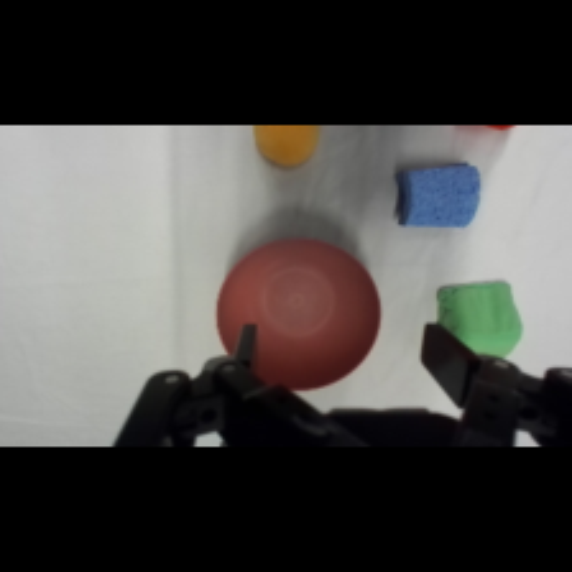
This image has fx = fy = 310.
At what distance from the camera does pixel <297, 335> appear?
A) 15.8 inches
B) 3.4 inches
C) 7.3 inches
D) 34.2 inches
A)

Estimate the distance from the camera to the pink bowl near <297, 312>.
A) 31.1 inches
B) 15.5 inches
C) 7.7 inches
B)

Depth of pixel <448, 146> from the viewer?
A) 13.3 inches
B) 23.4 inches
A)

How far is the green triangle near <483, 317> from me, looking through this camera?
A) 13.9 inches
B) 23.6 inches
C) 40.3 inches
A)

Calculate the distance from the green triangle near <483, 317> to the pink bowl near <297, 312>.
A) 8.5 inches
B) 5.1 inches
A)

Pixel <62, 149> closer than 9 inches to the lens?
A) No
B) Yes
A)

For pixel <468, 169> and pixel <24, 180>, whose distance to the camera is larger?
A) pixel <24, 180>
B) pixel <468, 169>
A)

Camera-to-pixel <251, 282> range?
A) 14.5 inches
B) 24.8 inches
A)

